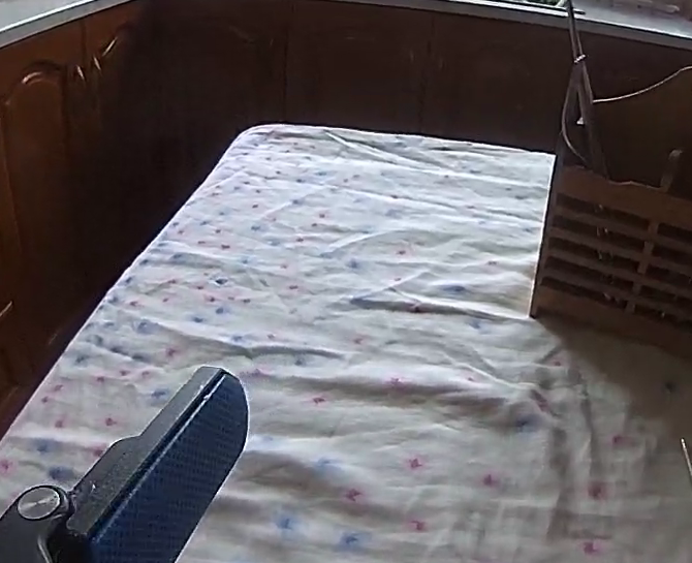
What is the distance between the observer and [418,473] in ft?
1.05

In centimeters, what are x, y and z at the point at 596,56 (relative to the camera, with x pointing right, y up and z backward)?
(58.1, 53.0, -135.4)

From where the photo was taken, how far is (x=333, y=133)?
2.287 feet

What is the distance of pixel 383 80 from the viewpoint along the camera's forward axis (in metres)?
1.51

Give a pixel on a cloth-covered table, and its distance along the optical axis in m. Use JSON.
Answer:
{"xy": [346, 438], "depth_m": 0.340}

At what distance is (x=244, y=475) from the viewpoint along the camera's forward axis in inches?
12.37

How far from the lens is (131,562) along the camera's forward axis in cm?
8.0

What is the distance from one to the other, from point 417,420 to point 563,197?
0.17 meters

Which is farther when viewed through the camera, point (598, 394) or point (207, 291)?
point (207, 291)

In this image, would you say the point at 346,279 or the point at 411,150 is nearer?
the point at 346,279

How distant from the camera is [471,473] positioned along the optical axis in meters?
0.32

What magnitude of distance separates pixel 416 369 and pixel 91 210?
1.23 meters

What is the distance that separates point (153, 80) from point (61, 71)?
1.427 ft

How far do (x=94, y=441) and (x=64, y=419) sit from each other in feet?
0.09

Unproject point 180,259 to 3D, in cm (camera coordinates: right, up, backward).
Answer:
(-12.9, 1.4, -48.3)

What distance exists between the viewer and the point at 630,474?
12.28 inches

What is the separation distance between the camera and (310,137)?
2.276 ft

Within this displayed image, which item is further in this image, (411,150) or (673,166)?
(411,150)
